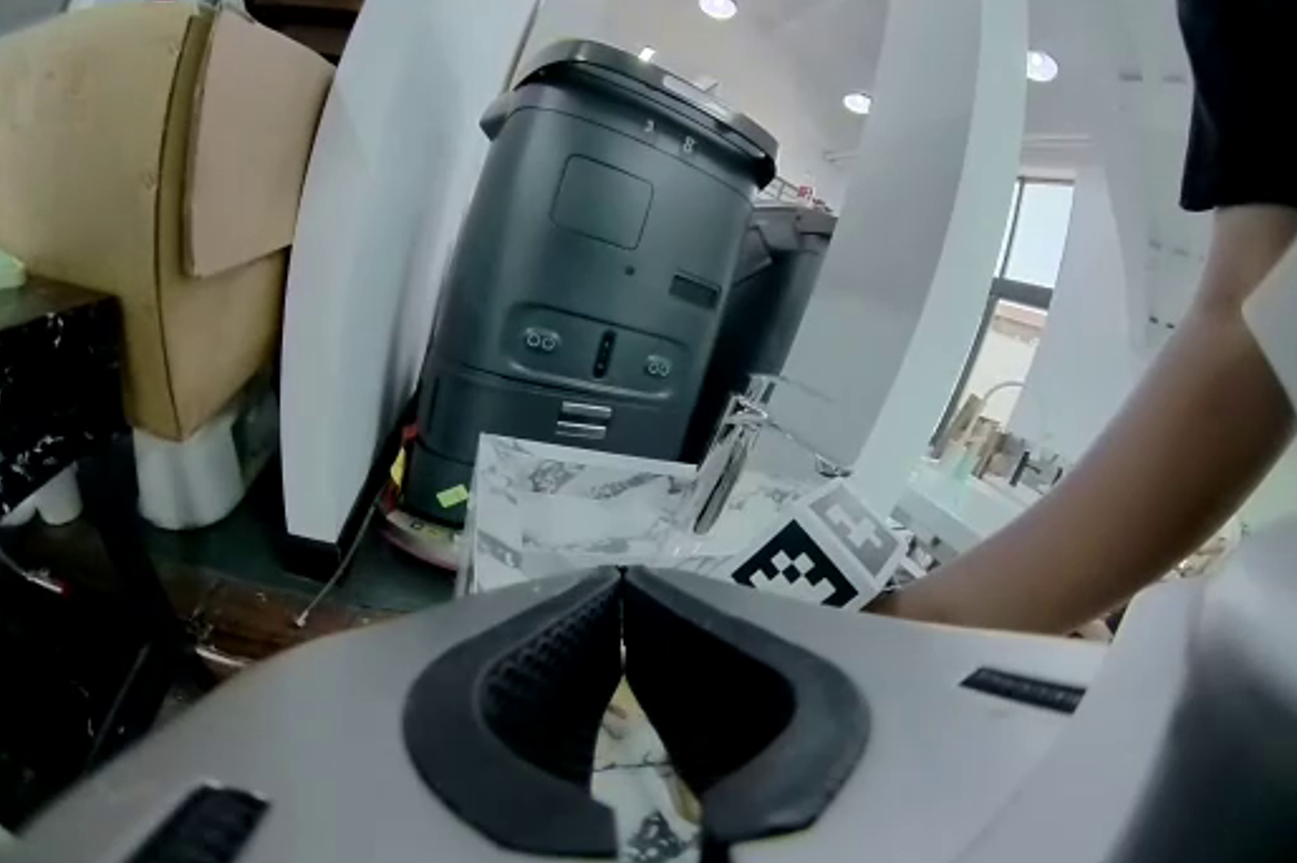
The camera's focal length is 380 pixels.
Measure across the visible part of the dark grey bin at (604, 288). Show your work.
Real size ≈ 53.1 cm
Opposite edges: (448, 274), (718, 339)
Apparent size = √((718 - 448)² + (339 - 274)²) = 278 px
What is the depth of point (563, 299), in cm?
62.6
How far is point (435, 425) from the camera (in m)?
0.668
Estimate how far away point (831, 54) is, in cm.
315.8
